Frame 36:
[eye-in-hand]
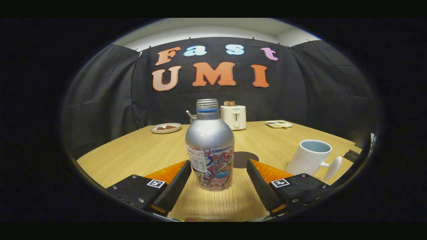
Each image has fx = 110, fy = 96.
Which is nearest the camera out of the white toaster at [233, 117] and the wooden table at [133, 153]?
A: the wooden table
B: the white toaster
A
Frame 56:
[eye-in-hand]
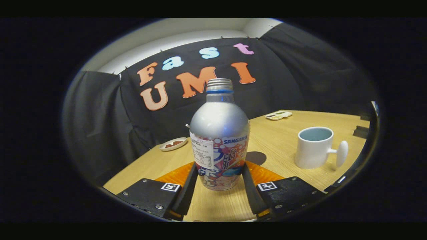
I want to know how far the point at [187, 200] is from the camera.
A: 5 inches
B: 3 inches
B
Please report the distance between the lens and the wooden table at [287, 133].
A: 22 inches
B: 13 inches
B
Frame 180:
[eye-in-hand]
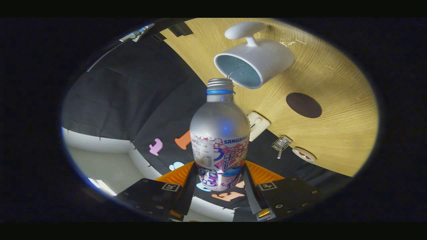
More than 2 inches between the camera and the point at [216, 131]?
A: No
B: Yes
B
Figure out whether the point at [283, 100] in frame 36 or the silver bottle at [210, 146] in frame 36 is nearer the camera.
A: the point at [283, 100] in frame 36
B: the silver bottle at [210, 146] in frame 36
B
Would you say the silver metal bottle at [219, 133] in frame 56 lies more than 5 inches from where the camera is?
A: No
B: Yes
A
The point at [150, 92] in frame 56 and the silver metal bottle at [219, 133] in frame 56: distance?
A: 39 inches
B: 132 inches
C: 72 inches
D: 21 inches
A
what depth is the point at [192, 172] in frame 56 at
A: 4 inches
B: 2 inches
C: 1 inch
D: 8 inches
A
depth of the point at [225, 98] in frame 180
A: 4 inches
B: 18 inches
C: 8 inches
A
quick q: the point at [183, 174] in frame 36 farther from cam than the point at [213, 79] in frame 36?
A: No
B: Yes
A
